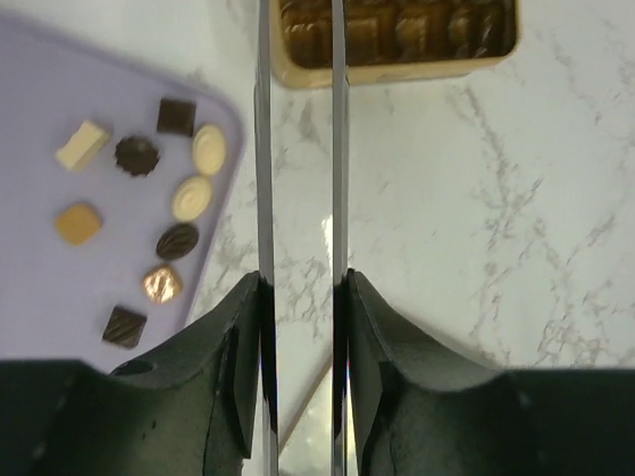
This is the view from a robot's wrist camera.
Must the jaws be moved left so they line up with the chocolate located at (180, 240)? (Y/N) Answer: Y
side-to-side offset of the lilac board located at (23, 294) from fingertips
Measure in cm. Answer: Left by 21 centimetres
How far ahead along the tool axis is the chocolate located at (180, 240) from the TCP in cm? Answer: Approx. 13 centimetres
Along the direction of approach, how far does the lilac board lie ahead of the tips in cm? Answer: Approx. 9 centimetres
